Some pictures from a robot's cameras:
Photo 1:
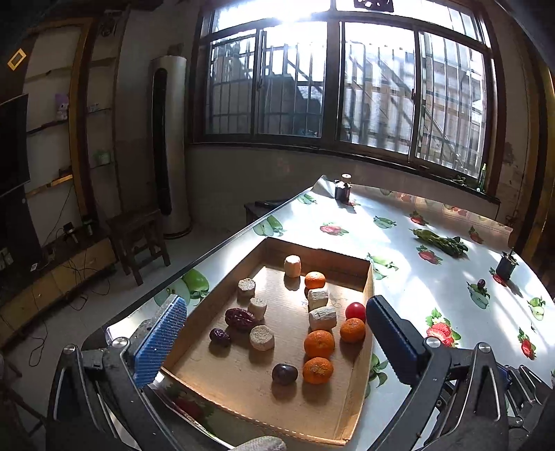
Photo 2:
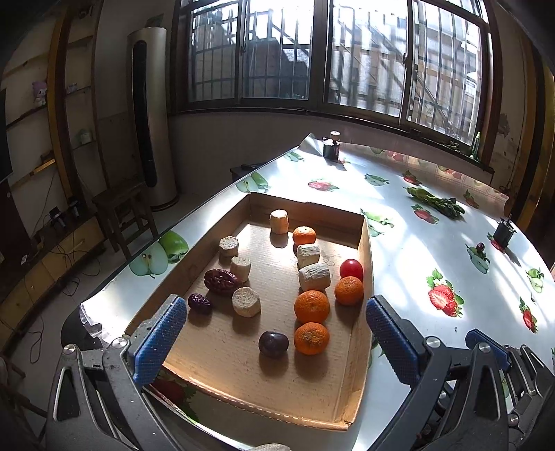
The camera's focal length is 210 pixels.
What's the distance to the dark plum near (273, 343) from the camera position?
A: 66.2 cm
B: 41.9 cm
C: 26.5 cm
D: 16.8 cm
D: 16.8 cm
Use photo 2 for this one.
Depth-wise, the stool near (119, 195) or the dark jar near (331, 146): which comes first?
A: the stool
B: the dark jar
B: the dark jar
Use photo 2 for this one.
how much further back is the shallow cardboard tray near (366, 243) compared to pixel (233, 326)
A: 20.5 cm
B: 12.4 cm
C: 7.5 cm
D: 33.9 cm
C: 7.5 cm
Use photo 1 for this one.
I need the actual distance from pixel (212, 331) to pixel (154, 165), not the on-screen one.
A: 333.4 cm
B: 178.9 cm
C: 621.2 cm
B: 178.9 cm
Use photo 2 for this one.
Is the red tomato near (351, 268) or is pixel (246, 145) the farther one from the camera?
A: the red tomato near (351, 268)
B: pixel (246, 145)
B: pixel (246, 145)
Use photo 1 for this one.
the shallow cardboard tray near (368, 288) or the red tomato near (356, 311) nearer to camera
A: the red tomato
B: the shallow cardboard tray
A: the red tomato
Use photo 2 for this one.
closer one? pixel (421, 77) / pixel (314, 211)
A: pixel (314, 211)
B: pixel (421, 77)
A: pixel (314, 211)
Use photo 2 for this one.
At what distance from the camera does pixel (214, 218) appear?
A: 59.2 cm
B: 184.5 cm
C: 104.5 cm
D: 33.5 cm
D: 33.5 cm
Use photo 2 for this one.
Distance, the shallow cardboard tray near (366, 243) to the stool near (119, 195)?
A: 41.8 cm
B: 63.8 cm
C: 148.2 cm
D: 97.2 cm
C: 148.2 cm
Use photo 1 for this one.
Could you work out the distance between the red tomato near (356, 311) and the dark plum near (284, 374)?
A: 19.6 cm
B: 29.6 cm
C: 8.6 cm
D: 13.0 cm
D: 13.0 cm
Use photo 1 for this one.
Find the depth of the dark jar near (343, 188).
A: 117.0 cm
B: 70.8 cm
B: 70.8 cm
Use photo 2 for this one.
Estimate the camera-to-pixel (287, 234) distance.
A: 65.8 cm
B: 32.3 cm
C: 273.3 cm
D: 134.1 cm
B: 32.3 cm
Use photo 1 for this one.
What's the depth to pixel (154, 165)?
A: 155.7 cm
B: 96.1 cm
A: 155.7 cm
